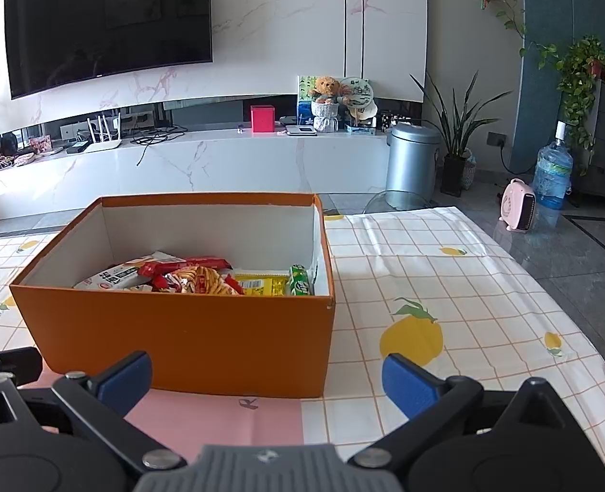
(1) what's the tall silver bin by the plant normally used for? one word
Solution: trash
(2) How far would I have to move to get from the red packets seen at (197, 278) to the green packet seen at (299, 280) in a straight line? (Unit: inches) A rough figure will do.
Solution: 5in.
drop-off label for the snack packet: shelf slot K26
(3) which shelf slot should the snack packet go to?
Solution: slot K26
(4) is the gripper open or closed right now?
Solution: it's open
(5) how far apart the yellow packet seen at (262, 285) and the spot at pixel (568, 244)
(Unit: inches) A rough figure will do.
Solution: 74in.
(6) Between the spot at pixel (75, 276) and the spot seen at (442, 282), which is further from where the shot was taken?
Solution: The spot seen at (442, 282).
(7) For this image, determine the depth of the green packet seen at (299, 280). (Unit: inches) A rough figure will do.
Solution: 17in.
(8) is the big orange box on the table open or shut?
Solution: it's open at the top, with packets showing inside.
